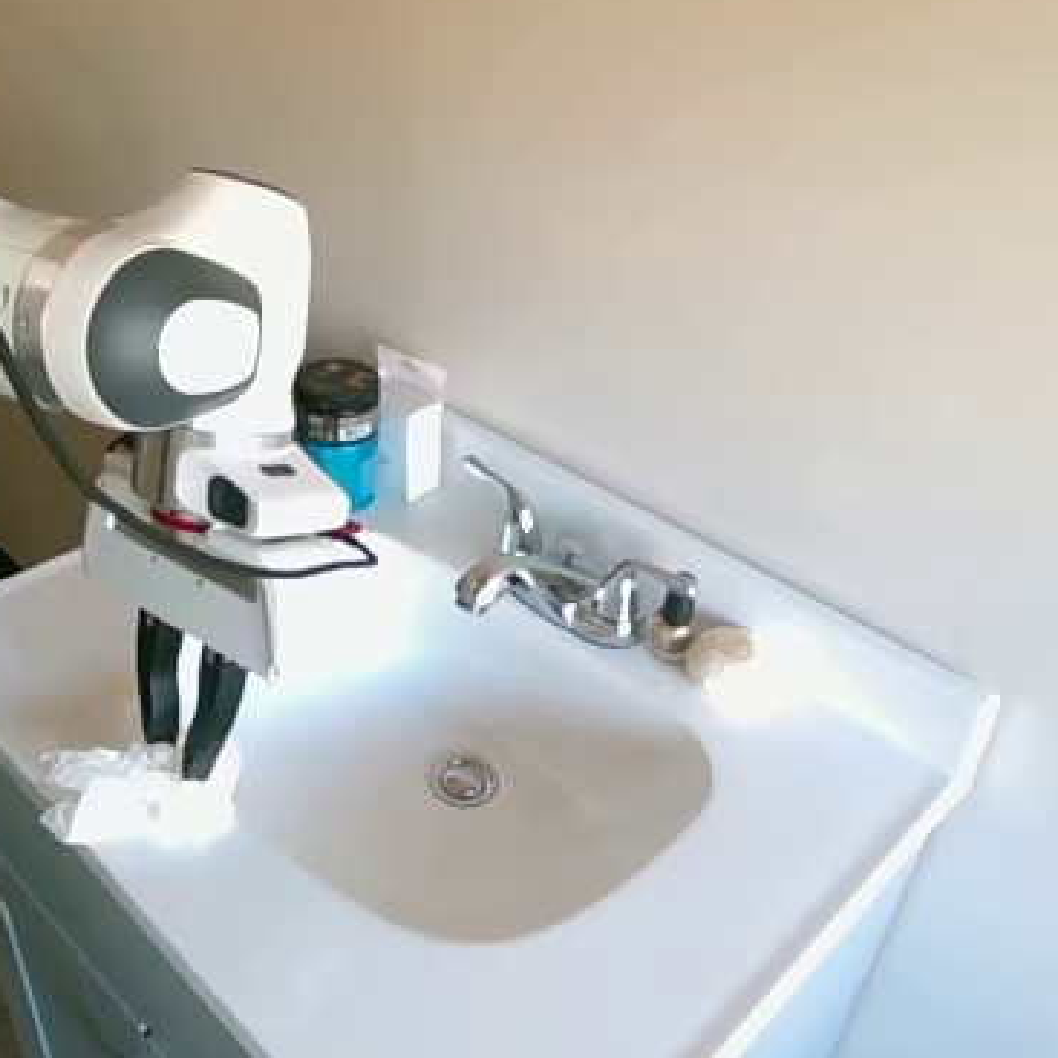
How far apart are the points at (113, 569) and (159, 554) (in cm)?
5.2
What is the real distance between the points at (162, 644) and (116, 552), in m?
0.064
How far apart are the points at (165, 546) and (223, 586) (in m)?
0.060
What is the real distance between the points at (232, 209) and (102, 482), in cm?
21.2
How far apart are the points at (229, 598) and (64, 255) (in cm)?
20.1
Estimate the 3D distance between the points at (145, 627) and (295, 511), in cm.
16.2
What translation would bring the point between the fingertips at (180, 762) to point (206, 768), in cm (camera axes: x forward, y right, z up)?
-2.3, 2.0, 0.1
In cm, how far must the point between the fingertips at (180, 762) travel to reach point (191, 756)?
3.2
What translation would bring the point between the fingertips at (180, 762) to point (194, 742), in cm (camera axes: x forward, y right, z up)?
-3.2, 1.5, 1.8
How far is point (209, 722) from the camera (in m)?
0.653
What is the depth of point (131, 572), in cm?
67.8
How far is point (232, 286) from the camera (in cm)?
53.3
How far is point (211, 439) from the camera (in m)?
0.594
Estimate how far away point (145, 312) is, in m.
0.496
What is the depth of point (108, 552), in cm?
69.4
